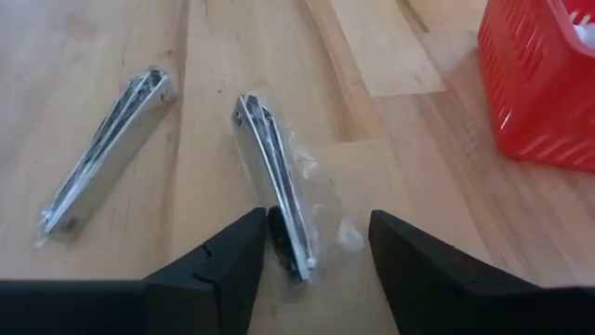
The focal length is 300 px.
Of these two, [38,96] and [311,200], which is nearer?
[311,200]

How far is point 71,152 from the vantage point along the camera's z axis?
0.112 meters

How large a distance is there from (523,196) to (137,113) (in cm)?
14.9

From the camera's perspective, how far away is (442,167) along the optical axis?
11.6cm

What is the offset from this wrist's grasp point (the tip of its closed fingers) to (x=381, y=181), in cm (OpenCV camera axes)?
(2.1, -1.4, 0.1)

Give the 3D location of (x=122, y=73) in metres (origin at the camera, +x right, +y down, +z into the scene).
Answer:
(-0.078, -0.043, 0.136)

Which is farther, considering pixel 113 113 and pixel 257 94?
pixel 257 94

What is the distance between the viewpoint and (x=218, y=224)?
0.099m

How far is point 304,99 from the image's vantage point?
131mm

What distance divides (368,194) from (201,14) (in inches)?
5.29

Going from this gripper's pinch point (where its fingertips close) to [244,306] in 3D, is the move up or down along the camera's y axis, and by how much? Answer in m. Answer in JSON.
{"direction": "down", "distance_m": 0.018}

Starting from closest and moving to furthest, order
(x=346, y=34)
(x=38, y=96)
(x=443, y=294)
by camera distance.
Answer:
(x=443, y=294), (x=38, y=96), (x=346, y=34)

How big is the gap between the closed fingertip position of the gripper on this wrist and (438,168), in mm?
49

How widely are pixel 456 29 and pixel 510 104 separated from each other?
67mm

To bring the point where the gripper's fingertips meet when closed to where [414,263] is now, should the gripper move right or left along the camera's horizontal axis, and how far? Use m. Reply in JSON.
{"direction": "right", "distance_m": 0.019}

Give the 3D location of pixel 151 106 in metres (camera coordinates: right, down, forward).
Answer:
(-0.057, -0.025, 0.119)

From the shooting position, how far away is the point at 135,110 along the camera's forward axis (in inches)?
4.52

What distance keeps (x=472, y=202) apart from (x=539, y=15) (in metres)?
0.076

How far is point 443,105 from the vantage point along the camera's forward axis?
133mm

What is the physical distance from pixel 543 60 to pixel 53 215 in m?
0.175

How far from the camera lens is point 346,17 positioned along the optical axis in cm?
16.6

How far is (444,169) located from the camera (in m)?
0.116

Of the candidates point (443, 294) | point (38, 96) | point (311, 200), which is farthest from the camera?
point (38, 96)

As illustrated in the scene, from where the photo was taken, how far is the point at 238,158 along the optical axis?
113mm

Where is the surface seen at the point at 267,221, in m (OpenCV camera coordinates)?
(-0.009, 0.017, 0.098)

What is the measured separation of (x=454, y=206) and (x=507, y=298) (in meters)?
0.067
